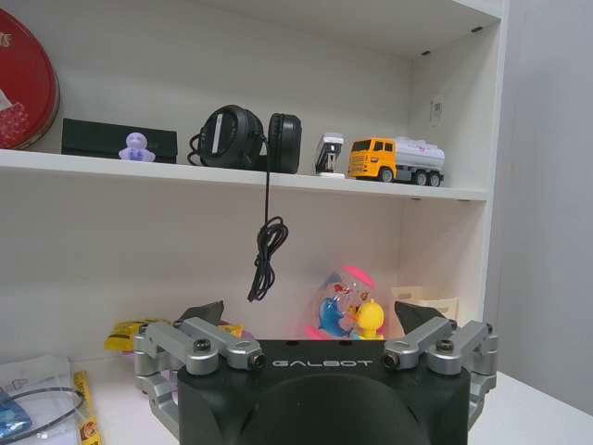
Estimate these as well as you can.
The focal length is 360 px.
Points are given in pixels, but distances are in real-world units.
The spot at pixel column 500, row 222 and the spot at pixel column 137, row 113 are 41.8 in apart.
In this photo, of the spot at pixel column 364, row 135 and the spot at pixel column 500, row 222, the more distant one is the spot at pixel column 500, row 222.
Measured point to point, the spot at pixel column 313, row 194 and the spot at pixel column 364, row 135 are 7.6 in apart.
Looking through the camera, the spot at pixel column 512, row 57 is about 42.8 in away.
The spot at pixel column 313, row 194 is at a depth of 31.6 in.
